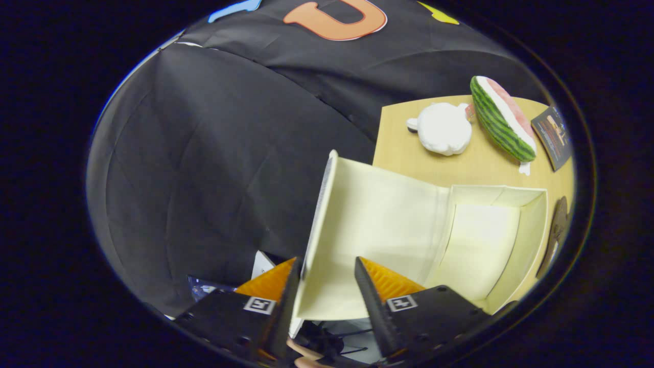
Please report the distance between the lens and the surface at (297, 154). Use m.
0.798m.
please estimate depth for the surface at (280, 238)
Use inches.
35.4in.
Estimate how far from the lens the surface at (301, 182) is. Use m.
0.861m.
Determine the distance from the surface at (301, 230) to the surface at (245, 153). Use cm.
59.7cm.
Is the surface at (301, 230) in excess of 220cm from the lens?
Nope.
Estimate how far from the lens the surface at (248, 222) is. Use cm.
77.3cm.
